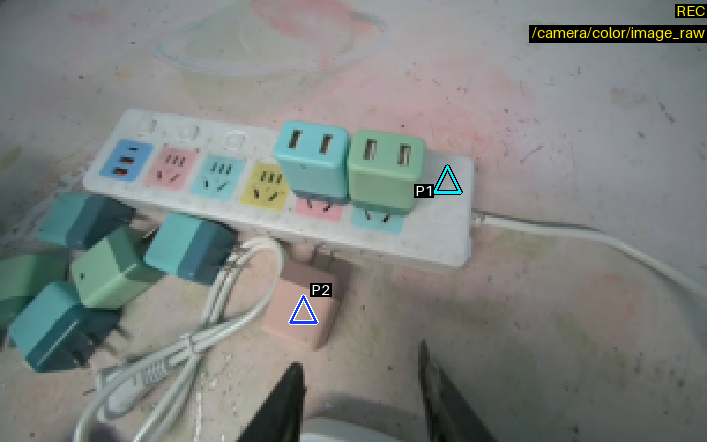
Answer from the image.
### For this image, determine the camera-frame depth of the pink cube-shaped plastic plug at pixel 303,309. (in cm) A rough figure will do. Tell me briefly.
16 cm, roughly.

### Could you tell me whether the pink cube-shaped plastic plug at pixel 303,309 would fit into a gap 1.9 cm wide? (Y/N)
N

